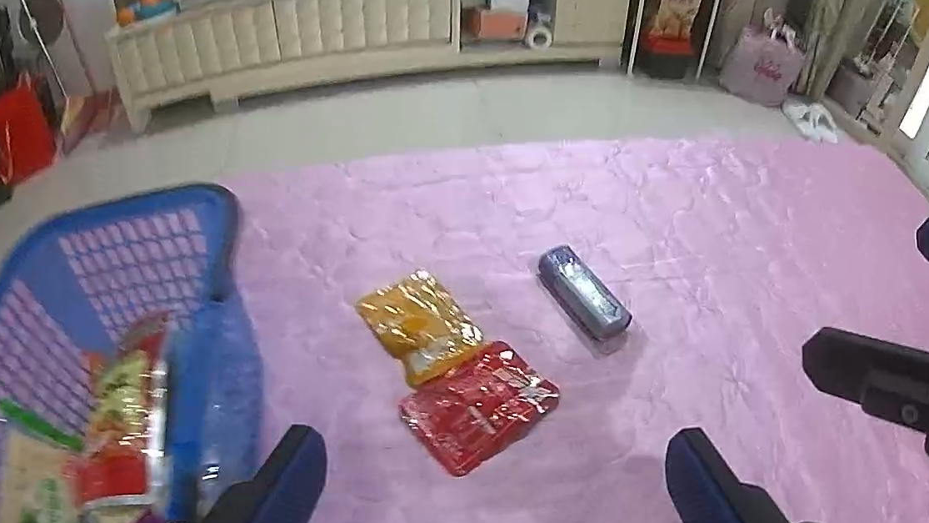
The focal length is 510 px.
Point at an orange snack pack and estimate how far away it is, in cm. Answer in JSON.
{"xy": [414, 321], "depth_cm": 34.0}
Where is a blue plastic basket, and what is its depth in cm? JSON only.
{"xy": [118, 250], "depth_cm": 25.3}
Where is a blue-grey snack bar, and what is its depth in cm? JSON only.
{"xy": [583, 298], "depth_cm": 34.8}
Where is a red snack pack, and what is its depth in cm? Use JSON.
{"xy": [481, 404], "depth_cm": 30.0}
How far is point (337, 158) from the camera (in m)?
1.232
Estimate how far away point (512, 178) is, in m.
0.464
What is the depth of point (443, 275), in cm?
37.9
